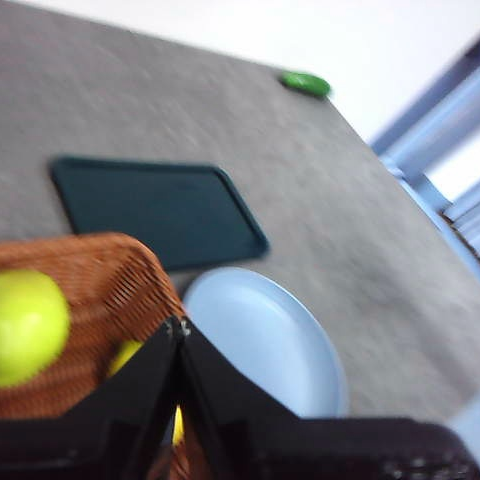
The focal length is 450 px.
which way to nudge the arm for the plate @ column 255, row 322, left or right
right

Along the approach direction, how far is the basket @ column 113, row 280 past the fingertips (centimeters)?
around 25.9 centimeters

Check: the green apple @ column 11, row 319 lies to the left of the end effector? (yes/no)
yes

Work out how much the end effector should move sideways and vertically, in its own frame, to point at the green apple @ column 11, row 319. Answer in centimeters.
left: 10.4 centimeters; down: 7.4 centimeters

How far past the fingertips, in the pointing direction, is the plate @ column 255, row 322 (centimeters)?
around 33.6 centimeters

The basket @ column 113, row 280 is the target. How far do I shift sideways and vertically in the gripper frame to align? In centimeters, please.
left: 5.9 centimeters; down: 10.7 centimeters

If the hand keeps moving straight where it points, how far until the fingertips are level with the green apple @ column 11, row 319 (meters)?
around 0.135 meters

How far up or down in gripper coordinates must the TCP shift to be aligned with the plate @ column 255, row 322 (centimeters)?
down: 19.6 centimeters

